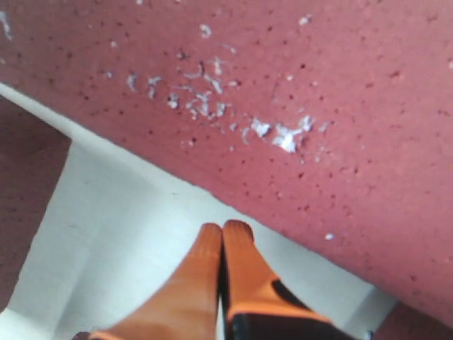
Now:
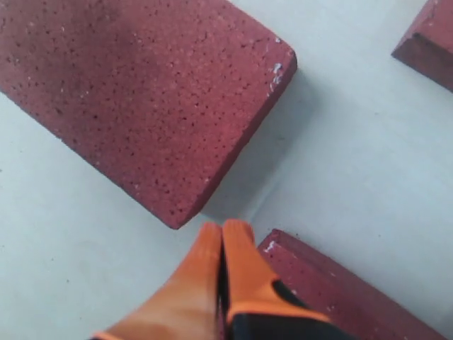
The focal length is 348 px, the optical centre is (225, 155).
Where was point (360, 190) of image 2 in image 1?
hidden
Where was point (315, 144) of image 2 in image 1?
[117, 234]
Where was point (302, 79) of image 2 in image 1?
[86, 156]
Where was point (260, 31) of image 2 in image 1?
out of view
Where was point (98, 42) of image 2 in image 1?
out of view
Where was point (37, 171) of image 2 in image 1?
out of view
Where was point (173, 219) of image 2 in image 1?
out of view
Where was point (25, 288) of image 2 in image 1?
out of view
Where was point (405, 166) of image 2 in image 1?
hidden
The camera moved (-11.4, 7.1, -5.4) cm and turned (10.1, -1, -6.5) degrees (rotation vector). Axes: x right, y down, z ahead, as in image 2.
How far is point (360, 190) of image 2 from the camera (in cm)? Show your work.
Same point in image 1: hidden, so can't triangulate
Depth by eye ≈ 21.8 cm
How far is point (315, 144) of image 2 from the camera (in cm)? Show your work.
Same point in image 1: (117, 234)
Lens distortion: small
Corrected for the turn = (117, 234) rotated by (-10.1, 1, 6.5) degrees = (106, 288)
Parallax in x = 106 - 315 = -209 px
Pixels from centre = 106 - 225 = -119 px
Depth = (focal length × move right - pixels from centre × move ahead) / parallax = (348 × (-11.4) - (-119) × (-5.4)) / (-209) = (-3967.2 - 642.6) / (-209) = -4609.8 / (-209) = 22.1 cm
